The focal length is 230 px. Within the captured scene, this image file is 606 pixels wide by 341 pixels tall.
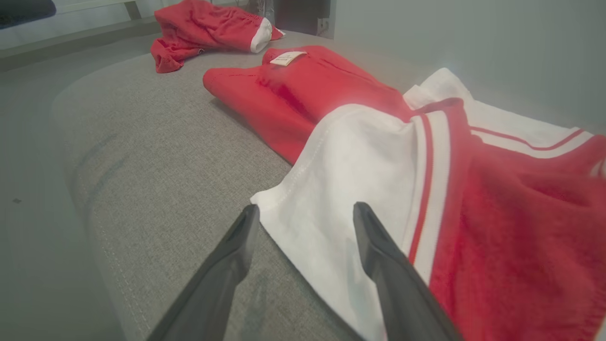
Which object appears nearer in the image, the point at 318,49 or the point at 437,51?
the point at 318,49

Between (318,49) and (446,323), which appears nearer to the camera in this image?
(446,323)

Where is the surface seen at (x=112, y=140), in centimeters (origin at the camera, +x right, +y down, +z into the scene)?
(-19.3, -5.0, 23.3)

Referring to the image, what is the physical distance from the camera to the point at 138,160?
0.208 meters

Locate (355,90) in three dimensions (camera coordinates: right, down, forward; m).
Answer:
(0.043, -0.081, 0.189)

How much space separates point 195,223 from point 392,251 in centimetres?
13.3

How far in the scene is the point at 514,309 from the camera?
95 millimetres

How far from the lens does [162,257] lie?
15.3cm

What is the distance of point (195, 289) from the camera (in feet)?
0.216

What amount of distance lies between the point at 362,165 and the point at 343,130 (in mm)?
26

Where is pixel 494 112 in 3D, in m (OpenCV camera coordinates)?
(0.178, -0.072, 0.212)

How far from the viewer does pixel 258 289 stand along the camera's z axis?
130 mm

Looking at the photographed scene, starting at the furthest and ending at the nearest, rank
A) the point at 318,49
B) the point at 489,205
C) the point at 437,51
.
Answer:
the point at 437,51
the point at 318,49
the point at 489,205

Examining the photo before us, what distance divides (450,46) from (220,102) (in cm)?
59.7

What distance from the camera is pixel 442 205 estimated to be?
0.369ft

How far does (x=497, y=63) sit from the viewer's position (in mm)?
504

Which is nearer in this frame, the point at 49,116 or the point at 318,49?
the point at 318,49

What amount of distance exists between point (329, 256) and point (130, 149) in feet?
0.710

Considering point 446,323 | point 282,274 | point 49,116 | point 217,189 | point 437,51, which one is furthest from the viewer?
point 437,51

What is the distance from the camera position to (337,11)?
722mm

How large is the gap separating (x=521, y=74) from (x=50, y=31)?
7.796 ft

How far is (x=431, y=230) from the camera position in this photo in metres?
0.112

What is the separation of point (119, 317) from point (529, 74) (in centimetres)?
75.8
